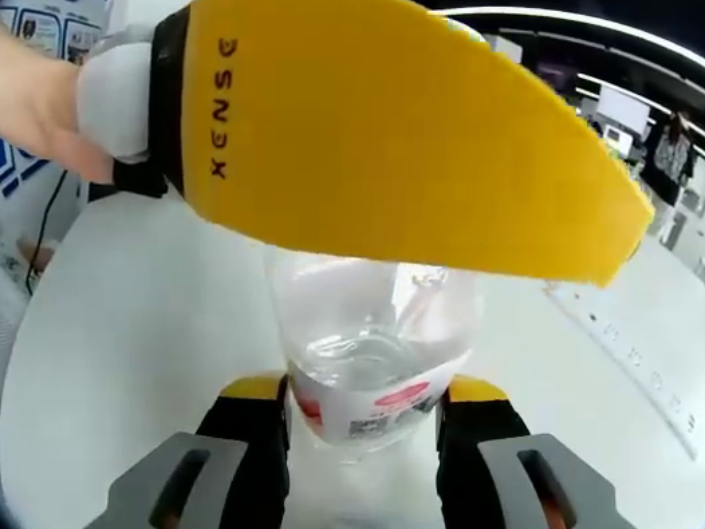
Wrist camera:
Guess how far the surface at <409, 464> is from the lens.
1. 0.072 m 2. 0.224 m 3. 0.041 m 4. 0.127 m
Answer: 4
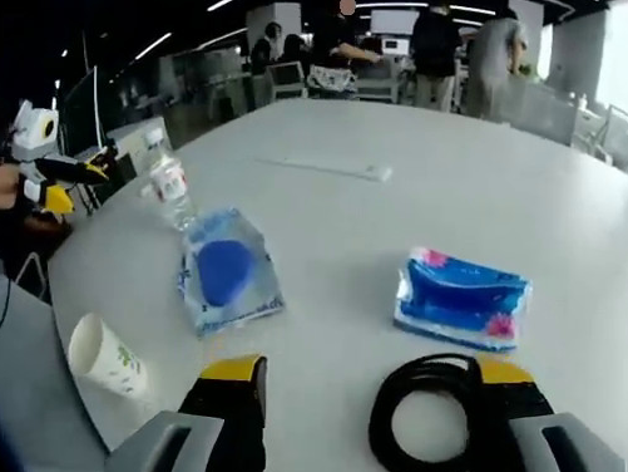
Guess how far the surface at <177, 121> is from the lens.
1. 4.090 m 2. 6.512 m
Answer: 1
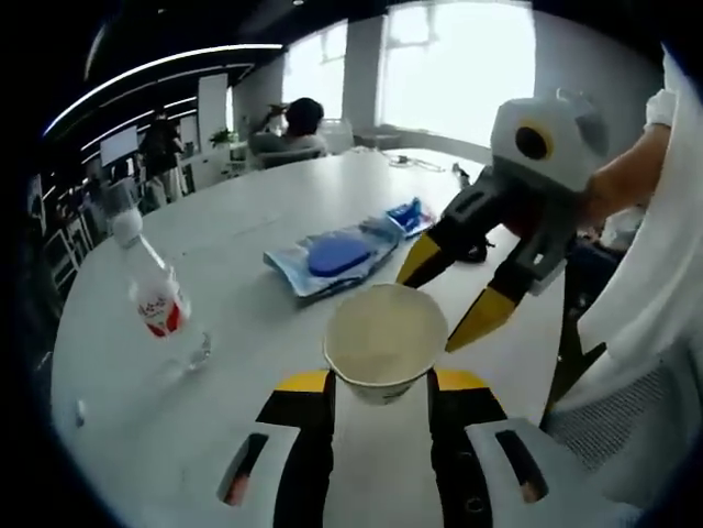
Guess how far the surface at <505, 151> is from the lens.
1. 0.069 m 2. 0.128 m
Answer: 2
